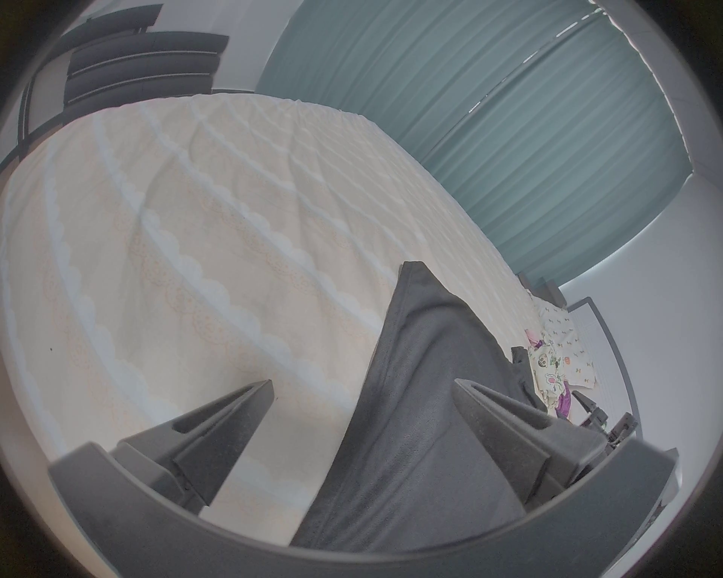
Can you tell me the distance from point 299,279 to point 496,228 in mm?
1685

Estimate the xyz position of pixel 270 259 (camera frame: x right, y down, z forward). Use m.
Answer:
(-0.075, -0.025, 0.155)

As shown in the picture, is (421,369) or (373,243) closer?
(421,369)

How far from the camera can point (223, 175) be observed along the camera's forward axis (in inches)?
6.33

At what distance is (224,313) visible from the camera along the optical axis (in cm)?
11.4

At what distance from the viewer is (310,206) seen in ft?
0.71

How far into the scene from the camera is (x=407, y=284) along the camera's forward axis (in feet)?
0.79

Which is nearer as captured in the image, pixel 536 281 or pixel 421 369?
pixel 421 369

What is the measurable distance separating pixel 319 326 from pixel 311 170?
0.781ft

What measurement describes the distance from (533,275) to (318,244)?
204.7 centimetres

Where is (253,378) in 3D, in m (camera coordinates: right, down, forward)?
(-0.067, 0.057, 0.108)

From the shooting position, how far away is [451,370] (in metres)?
0.22

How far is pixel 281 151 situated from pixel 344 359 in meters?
0.30

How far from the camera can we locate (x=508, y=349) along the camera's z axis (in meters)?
0.40

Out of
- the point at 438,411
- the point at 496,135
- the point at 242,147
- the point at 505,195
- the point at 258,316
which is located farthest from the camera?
the point at 505,195

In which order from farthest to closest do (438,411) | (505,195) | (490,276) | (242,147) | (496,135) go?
(505,195) → (496,135) → (490,276) → (242,147) → (438,411)

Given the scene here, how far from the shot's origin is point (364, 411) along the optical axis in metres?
0.14

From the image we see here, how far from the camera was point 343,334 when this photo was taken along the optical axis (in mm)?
164

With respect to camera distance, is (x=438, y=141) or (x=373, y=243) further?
(x=438, y=141)

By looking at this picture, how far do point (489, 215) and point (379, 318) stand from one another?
5.179 ft

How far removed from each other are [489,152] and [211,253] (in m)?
1.62

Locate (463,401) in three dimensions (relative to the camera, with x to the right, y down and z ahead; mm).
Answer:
(47, 51, 74)

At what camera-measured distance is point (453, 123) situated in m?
0.99
